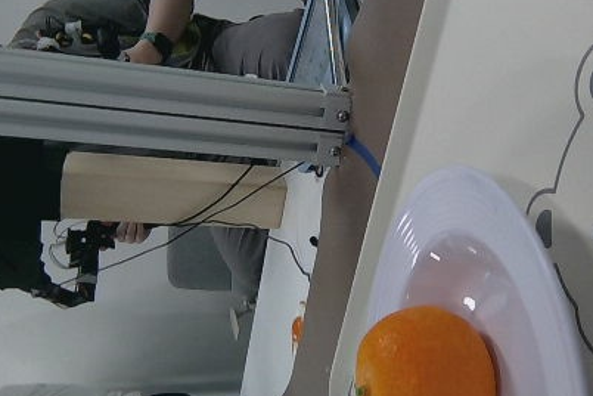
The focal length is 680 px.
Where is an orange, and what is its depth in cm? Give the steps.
Pixel: (424, 371)
Edges: (356, 384), (496, 384)
Apparent size = 496 − 356 = 140 px
Actual size ≈ 6.5 cm
Depth = focal length × actual size ÷ apparent size = 680 × 6.5 ÷ 140 = 31.6 cm
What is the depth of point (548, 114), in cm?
30.5
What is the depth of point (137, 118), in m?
0.522
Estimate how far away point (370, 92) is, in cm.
54.0
